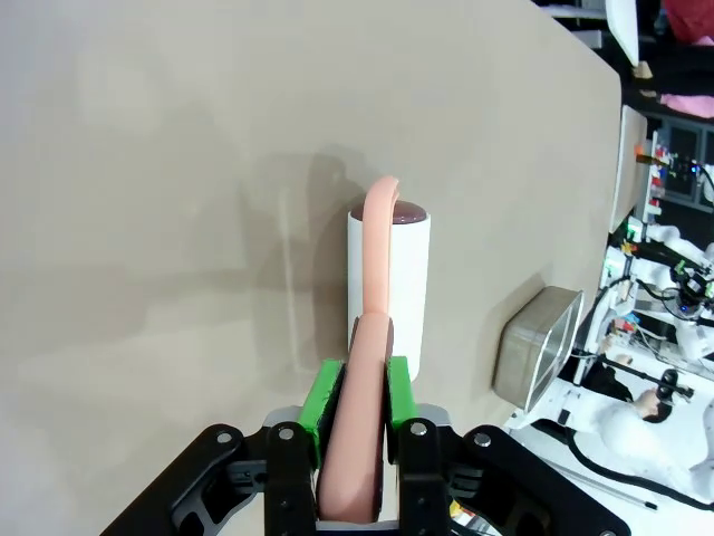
Determine whether the spot at column 397, row 390 or the spot at column 364, row 41 is closer to the camera.
(a) the spot at column 397, row 390
(b) the spot at column 364, row 41
=> a
Can you tell how far the spot at column 61, row 323 is from the camera?
(a) 8.6 inches
(b) 5.0 inches
=> b
In three-dimensional space, how far apart are the spot at column 61, row 323 and the spot at column 121, row 356?
(a) 0.6 inches
(b) 2.4 inches
(c) 0.3 inches
(d) 1.2 inches
=> d
When you look at this photo, can you tell me which of the two, the spot at column 538, row 517 or the spot at column 52, row 61, is positioned farther away from the camera that took it?
(a) the spot at column 52, row 61
(b) the spot at column 538, row 517
=> a
Determine the distance from the spot at column 171, row 117 to the spot at column 538, row 517.
(a) 4.0 inches
(b) 7.0 inches
=> b
Estimate the distance between the camera and the spot at column 121, row 356.
(a) 5.9 inches
(b) 8.4 inches
(c) 4.2 inches
(d) 2.9 inches
=> a
How far do you reckon the spot at column 397, row 390 is from the spot at column 364, row 41?
(a) 14.2 inches
(b) 9.9 inches
(c) 4.9 inches
(d) 7.0 inches
=> d
From the camera, how far is the spot at column 171, row 117?
(a) 3.0 inches
(b) 5.5 inches
=> b
